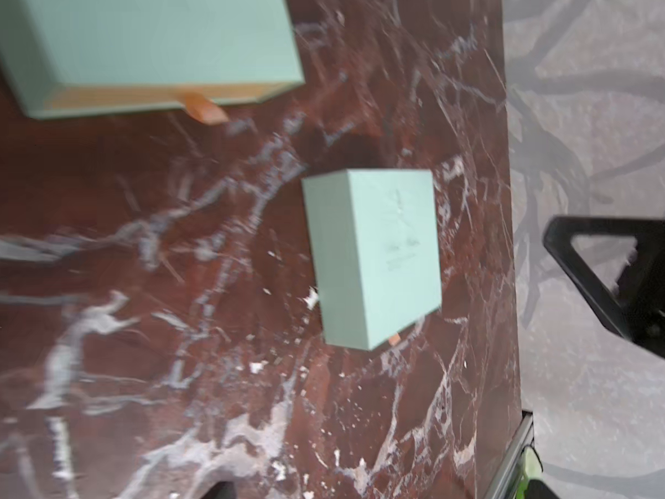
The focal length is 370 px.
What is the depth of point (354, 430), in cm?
25.6
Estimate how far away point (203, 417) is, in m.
0.17
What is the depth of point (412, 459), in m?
0.32
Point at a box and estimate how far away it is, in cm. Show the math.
Location: (370, 211)
Endpoints: (366, 170), (387, 339)
Span in pixels = sqrt((387 - 366)^2 + (339 - 170)^2) = 170 px
Physical span: about 9.1 cm
Distance from the camera = focal length * physical span / span in pixels = 370 * 9.1 / 170 = 19.8 cm
